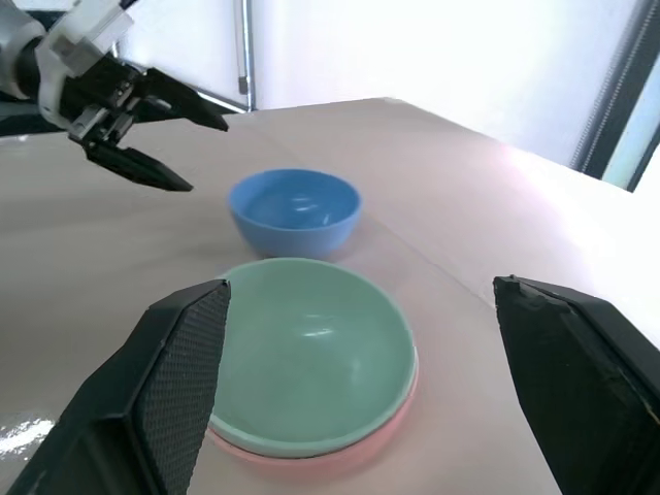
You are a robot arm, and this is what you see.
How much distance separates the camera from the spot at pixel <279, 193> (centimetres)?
43.3 cm.
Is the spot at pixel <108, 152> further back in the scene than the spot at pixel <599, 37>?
Nope.
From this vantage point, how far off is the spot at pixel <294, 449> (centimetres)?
18.0 cm.
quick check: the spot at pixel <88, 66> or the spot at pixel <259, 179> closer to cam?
The spot at pixel <88, 66>.
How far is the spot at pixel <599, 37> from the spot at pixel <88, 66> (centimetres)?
81.3 cm.
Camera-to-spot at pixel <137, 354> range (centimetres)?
6.4 cm.
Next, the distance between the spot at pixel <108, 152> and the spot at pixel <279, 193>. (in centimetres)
17.2 cm.
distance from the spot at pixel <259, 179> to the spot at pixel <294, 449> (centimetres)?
29.5 cm.
